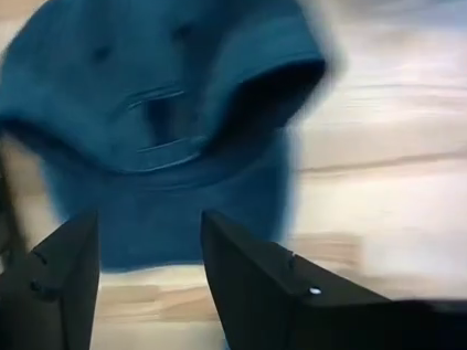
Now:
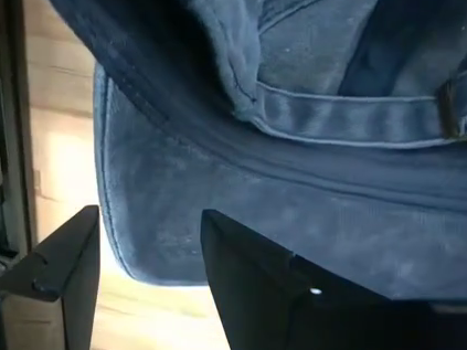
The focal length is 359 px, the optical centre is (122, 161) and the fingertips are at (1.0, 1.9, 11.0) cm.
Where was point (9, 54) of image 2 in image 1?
[0, 172]
